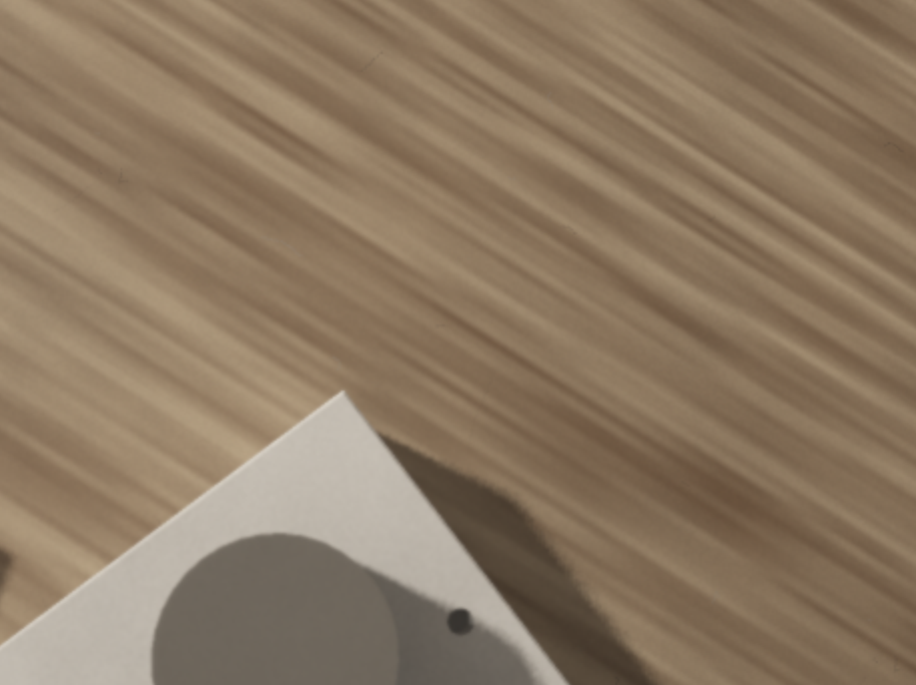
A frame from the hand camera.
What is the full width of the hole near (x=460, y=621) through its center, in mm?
4 mm
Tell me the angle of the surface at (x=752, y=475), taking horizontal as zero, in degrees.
0 degrees
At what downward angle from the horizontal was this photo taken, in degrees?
75 degrees
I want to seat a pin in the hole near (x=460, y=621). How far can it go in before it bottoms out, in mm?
6 mm
